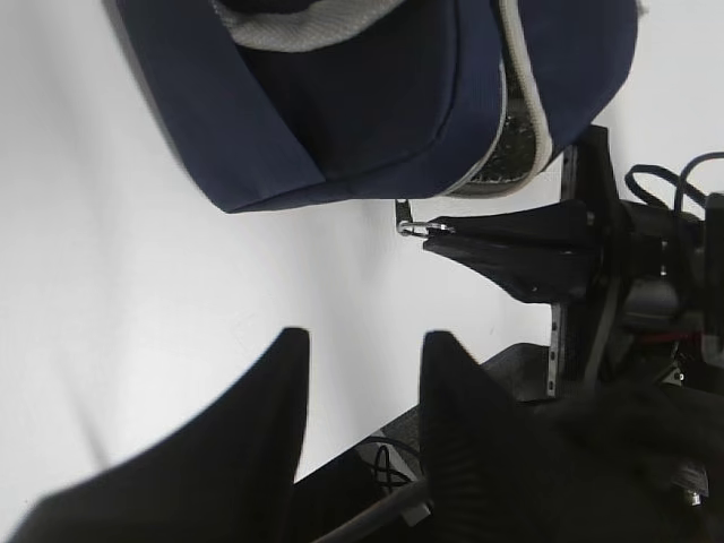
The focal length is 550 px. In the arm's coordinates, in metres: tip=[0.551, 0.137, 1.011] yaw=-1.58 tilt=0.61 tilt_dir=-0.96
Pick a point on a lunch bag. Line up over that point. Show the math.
Lunch bag: at (373, 102)
Going straight down, the gripper lands at: (166, 292)
Gap right in the picture ~ 0.038 m
Gap up in the picture ~ 0.081 m
Picture right, in the arm's axes = (cos(yaw), sin(yaw)) = (cos(-1.58), sin(-1.58)) = (-0.009, -1.000)
Picture up, in the arm's axes = (-sin(yaw), cos(yaw)) = (1.000, -0.009)
Move = gap right * picture right + gap up * picture up = 0.038 * (-0.009, -1.000) + 0.081 * (1.000, -0.009) = (0.081, -0.039) m
Goal = tip + move = (0.551, 0.137) + (0.081, -0.039) = (0.632, 0.098) m
Length of the move = sqrt(0.081**2 + (-0.039)**2) = 0.090 m
Lined up to begin with (within 0.02 m)? 0.090 >= 0.02, so no
